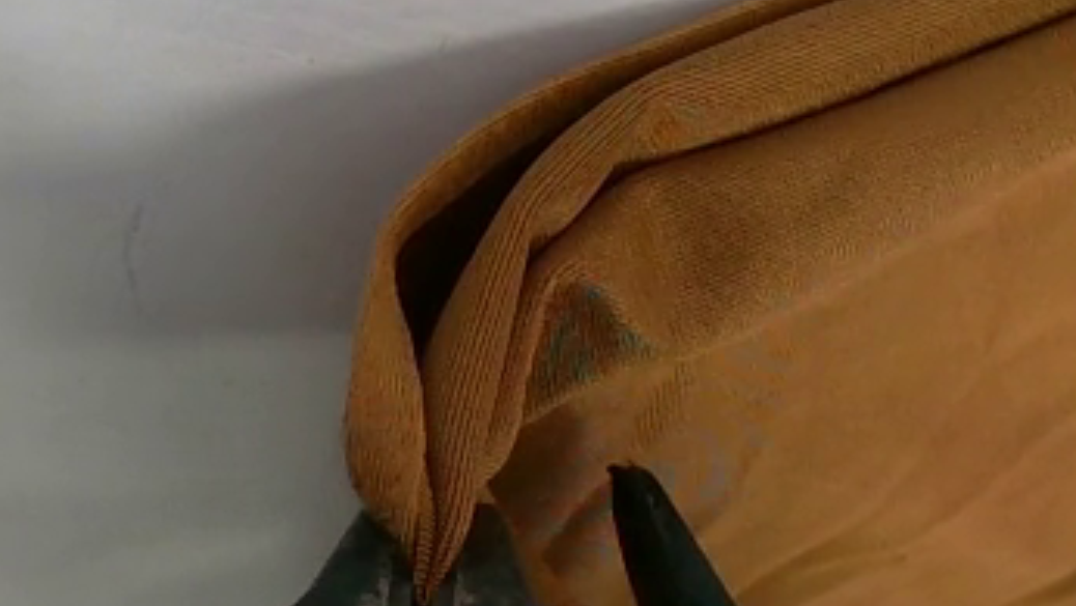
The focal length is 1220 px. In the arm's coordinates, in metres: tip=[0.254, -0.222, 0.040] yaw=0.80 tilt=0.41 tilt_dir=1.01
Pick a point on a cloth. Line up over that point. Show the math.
Cloth: pixel (894, 172)
Where the gripper would land: (356, 361)
Gap right in the image ≈ 0.070 m
Gap up in the image ≈ 0.024 m
Image right, in the arm's axes = (cos(yaw), sin(yaw)) = (cos(0.80), sin(0.80)) = (0.697, 0.717)
Image up, in the arm's axes = (-sin(yaw), cos(yaw)) = (-0.717, 0.697)
Move = gap right * image right + gap up * image up = 0.070 * (0.697, 0.717) + 0.024 * (-0.717, 0.697) = (0.032, 0.067) m
Target = tip + move = (0.254, -0.222) + (0.032, 0.067) = (0.286, -0.155) m
Distance to move = sqrt(0.032^2 + 0.067^2) = 0.074 m
Lined up to begin with (within 0.02 m)? 0.074 >= 0.02, so no
